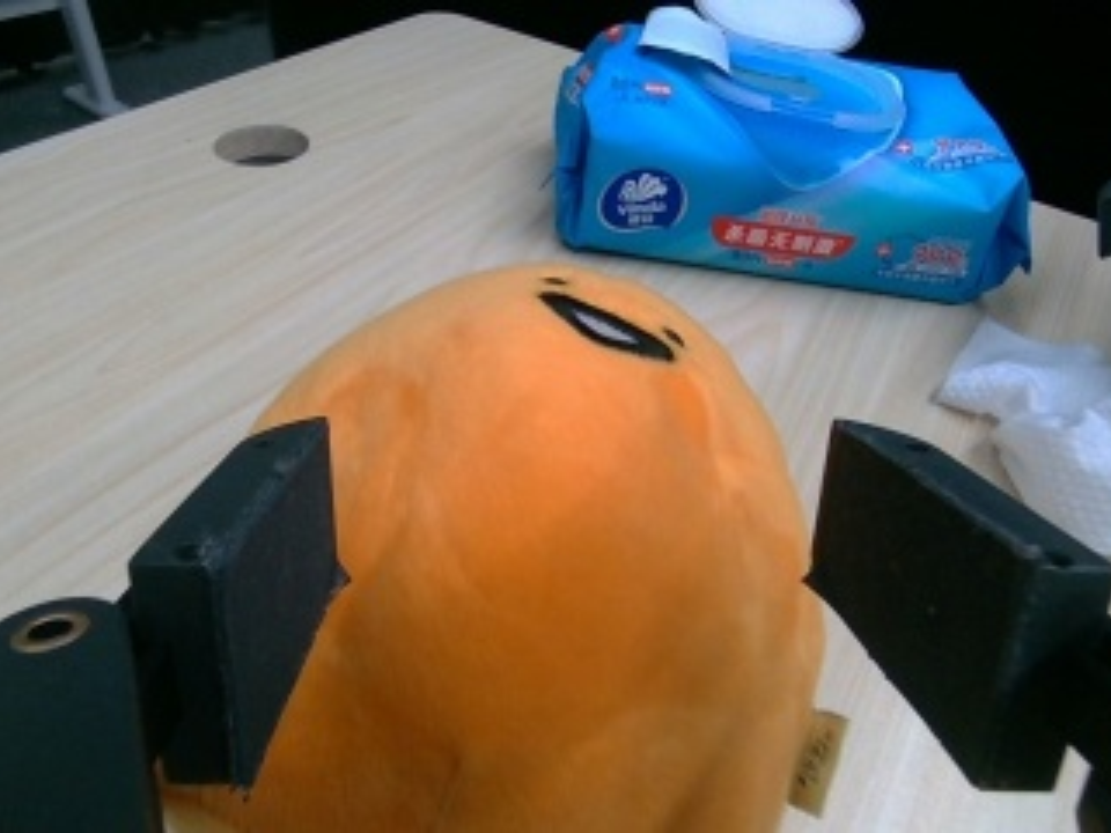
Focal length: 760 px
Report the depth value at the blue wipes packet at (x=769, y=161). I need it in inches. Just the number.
12.2

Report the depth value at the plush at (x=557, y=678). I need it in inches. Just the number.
4.2

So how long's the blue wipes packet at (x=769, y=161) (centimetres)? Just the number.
19.8

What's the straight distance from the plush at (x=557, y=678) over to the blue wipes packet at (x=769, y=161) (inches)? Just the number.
10.5

